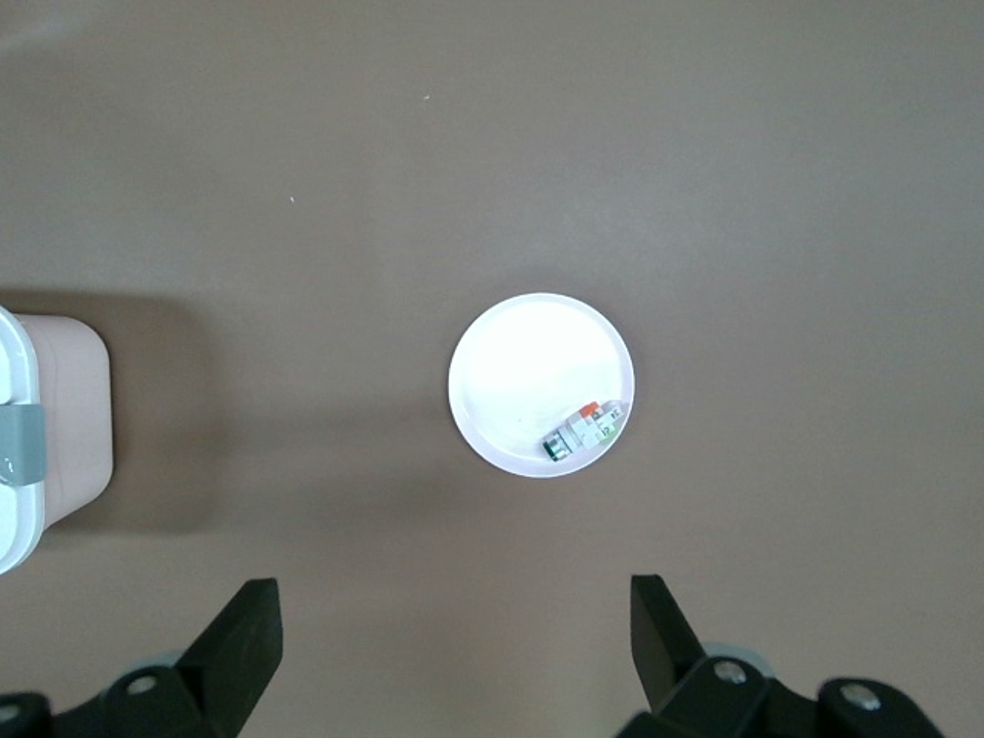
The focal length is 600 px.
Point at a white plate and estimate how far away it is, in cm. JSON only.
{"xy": [538, 357], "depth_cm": 60.3}
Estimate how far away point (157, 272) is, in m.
0.608
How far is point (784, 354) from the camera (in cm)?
59.9
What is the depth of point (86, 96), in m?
0.592
